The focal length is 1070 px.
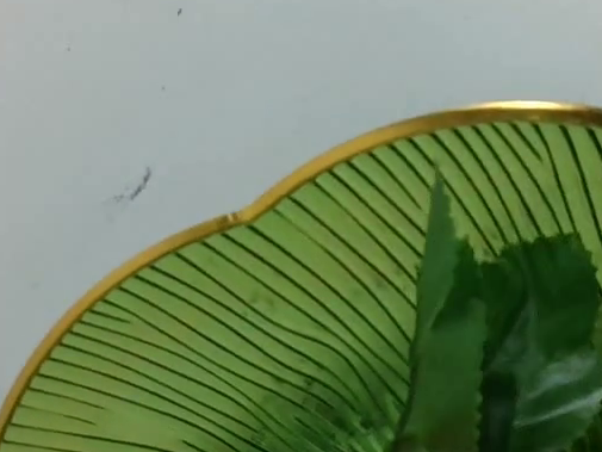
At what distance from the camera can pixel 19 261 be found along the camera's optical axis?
32.2cm

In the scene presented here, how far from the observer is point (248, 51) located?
0.301m

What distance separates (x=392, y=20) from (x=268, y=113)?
41 millimetres

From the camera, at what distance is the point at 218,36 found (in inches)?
12.12

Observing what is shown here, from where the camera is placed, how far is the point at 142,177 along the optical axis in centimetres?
30.8

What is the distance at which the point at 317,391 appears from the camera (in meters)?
0.229

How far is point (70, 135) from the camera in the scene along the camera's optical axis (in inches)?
12.82

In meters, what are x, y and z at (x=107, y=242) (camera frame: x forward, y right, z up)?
(0.308, -0.056, -0.005)

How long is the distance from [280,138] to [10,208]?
96 mm

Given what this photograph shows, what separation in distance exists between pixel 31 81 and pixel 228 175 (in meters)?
0.086

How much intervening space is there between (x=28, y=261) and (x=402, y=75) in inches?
4.98

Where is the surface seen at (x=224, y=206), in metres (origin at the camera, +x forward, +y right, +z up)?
(0.291, -0.021, 0.005)

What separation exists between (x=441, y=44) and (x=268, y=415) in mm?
104

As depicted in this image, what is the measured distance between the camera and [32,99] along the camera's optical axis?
33.7cm

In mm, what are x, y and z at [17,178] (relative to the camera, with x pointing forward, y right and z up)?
(332, -88, 15)

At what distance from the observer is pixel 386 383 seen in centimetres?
22.6

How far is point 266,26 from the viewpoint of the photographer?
0.984 ft
